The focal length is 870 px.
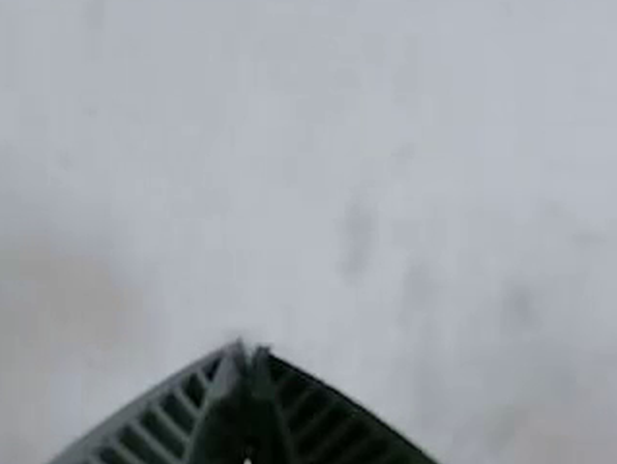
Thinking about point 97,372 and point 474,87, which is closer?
point 97,372

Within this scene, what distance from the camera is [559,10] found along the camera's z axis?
18.4 cm

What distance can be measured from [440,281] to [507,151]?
30 mm

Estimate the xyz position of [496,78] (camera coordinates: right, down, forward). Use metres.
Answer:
(0.038, -0.032, 0.179)

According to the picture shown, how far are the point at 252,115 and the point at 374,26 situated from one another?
32 mm

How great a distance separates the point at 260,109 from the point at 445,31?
0.042 m

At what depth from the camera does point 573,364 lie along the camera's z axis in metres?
0.173

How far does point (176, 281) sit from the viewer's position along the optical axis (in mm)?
161

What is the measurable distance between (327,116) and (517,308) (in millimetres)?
53

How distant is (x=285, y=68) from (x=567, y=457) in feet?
0.306

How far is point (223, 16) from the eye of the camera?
17.1 centimetres

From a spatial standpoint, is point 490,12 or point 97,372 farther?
point 490,12

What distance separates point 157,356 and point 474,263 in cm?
6.4

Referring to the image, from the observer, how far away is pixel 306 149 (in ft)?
0.557

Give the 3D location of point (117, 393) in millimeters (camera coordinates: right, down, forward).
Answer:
(-34, 29, 156)

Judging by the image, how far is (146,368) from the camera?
0.517ft

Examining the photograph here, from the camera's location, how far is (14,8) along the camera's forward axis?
0.164m

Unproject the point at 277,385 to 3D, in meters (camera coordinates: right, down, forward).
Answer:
(-0.004, 0.021, 0.119)

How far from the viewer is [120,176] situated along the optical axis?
6.39 inches

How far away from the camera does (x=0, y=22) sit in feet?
0.534
